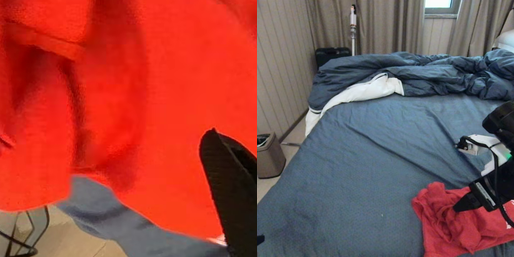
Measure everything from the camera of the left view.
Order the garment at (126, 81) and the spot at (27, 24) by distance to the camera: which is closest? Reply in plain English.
The spot at (27, 24) is nearer the lens.

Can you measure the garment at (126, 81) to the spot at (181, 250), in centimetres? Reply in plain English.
Roughly 15.8 centimetres in a straight line.

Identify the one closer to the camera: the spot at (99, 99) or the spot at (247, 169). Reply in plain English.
The spot at (247, 169), by the look of it.

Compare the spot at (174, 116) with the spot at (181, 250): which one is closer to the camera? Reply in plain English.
The spot at (174, 116) is nearer.

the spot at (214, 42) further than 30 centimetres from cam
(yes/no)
no

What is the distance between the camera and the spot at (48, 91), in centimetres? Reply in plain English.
Looks like 16.8 centimetres.

